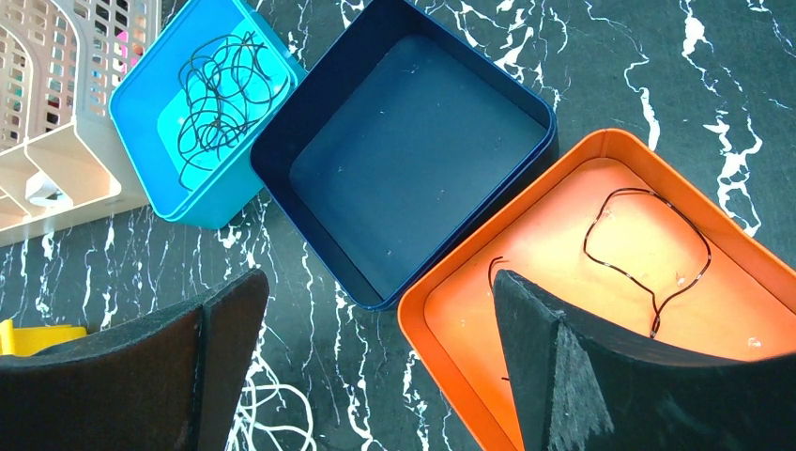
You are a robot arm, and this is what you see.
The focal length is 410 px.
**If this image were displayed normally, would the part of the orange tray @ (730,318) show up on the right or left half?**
right

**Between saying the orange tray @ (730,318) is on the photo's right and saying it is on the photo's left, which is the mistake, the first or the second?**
the second

